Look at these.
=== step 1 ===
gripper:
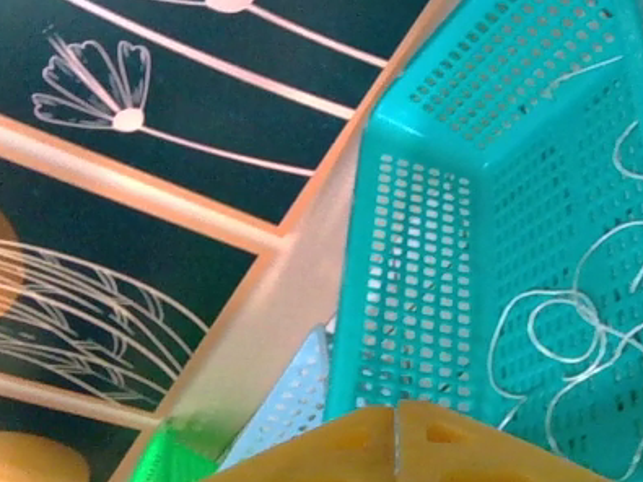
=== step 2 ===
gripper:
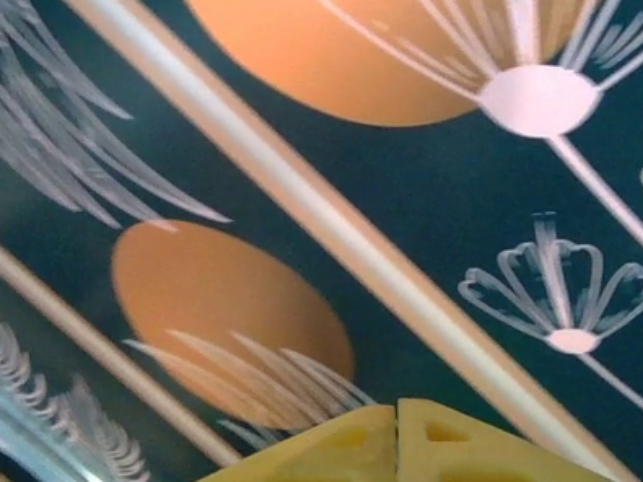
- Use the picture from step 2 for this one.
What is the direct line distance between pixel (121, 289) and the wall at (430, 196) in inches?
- It's about 12.9 inches.
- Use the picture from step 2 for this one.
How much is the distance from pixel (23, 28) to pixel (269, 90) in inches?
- 7.6 inches or so.
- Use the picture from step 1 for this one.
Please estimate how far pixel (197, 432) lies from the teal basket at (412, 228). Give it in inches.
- Looks like 20.4 inches.
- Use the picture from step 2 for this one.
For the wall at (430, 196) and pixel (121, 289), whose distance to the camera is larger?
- Pixel (121, 289) is the farther one.
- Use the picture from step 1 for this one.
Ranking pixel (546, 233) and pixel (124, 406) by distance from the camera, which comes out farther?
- pixel (124, 406)
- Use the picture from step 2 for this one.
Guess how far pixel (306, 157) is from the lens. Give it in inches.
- It's 15.7 inches away.
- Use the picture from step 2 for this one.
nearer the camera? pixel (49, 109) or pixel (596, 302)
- Pixel (596, 302) is in front.
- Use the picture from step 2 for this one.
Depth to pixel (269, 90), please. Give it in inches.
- I'd estimate 15.0 inches.
